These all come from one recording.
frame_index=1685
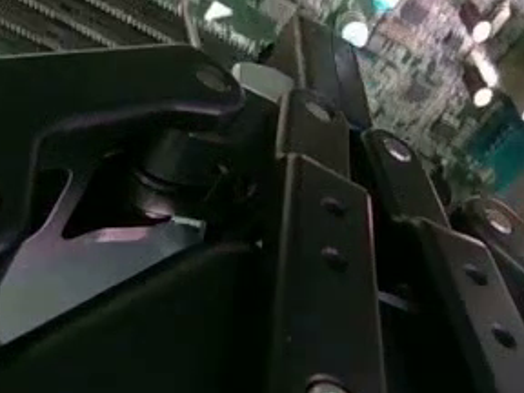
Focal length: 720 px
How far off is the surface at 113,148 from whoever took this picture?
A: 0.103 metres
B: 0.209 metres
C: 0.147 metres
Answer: A
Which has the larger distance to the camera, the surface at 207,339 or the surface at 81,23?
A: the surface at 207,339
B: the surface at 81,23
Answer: B
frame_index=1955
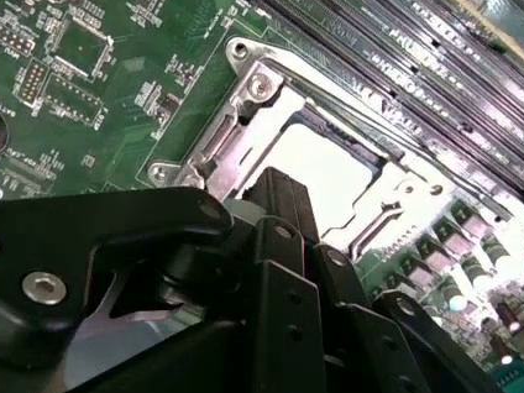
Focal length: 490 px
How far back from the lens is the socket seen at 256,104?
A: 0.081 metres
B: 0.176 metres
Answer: B
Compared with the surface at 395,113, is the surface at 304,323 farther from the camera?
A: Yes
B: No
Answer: B
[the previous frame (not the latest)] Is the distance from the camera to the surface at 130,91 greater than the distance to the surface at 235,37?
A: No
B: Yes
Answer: A
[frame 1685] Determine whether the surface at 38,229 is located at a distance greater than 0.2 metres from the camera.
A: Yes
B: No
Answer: B
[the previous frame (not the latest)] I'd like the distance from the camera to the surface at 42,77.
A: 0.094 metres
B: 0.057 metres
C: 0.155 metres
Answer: A
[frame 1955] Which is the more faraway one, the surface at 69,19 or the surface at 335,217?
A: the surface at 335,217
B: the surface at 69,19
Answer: A
